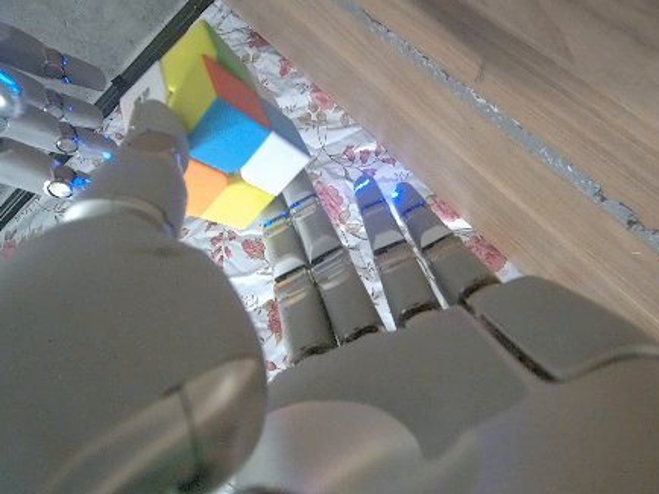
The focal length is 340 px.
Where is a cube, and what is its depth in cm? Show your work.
Pixel: (281, 155)
Edge pixels: (261, 145), (309, 159)
Size in the image = sqrt((309 - 261)^2 + (159 - 145)^2) = 50 px
Physical size: about 1.9 cm
Depth = focal length * physical size / size in the image = 340 * 1.9 / 50 = 12.9 cm
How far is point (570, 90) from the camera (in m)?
0.19
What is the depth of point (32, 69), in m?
0.19
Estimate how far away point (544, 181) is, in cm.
27.1
